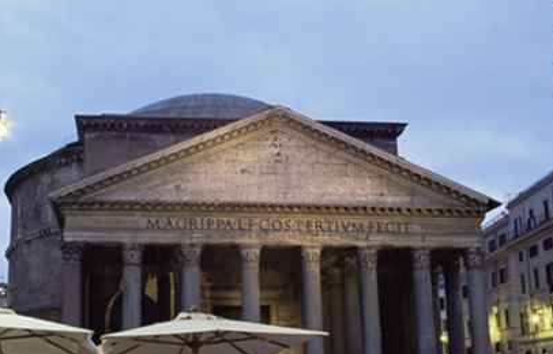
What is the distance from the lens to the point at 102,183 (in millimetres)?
26735

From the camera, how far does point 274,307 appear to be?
35.0 meters

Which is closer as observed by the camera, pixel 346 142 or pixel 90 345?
pixel 90 345

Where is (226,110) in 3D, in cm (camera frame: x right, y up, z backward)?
(-303, 396, -4421)

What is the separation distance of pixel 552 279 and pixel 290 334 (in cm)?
4341

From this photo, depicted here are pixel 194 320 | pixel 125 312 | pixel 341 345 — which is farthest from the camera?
pixel 341 345

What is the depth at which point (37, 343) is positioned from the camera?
985 centimetres

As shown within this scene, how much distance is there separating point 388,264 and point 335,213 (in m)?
7.06

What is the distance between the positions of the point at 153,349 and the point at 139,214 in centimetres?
1728

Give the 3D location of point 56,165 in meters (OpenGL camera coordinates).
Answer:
(-12.69, 0.71, -41.05)

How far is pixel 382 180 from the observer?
96.5 feet

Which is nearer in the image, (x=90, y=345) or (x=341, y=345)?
(x=90, y=345)

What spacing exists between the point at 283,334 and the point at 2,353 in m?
4.36

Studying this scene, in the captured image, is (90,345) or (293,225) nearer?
(90,345)

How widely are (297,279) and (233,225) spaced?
8443 mm

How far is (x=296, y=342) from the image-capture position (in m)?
9.57

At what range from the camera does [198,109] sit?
44.1 meters

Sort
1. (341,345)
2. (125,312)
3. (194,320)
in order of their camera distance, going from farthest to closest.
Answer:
(341,345) > (125,312) > (194,320)

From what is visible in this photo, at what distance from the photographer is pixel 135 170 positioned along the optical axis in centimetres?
2714

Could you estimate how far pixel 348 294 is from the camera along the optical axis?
31094mm

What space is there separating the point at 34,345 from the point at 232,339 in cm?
298

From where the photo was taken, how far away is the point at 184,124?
1471 inches

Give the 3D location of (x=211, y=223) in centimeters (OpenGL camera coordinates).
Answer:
(-245, -178, -2739)
